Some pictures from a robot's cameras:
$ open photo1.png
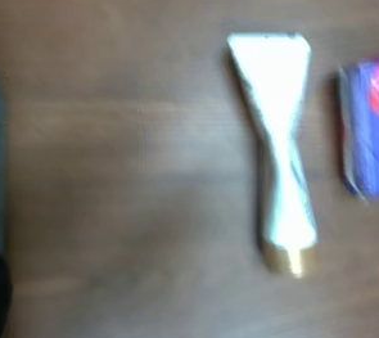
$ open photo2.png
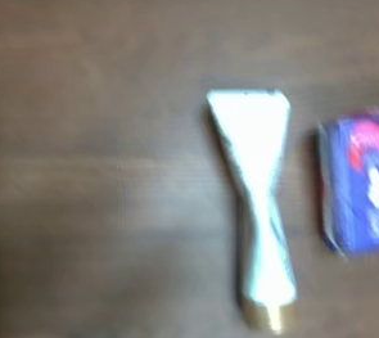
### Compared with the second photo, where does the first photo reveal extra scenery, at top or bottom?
bottom

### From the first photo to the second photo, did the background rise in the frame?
no

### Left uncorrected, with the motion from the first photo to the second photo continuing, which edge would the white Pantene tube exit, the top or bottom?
bottom

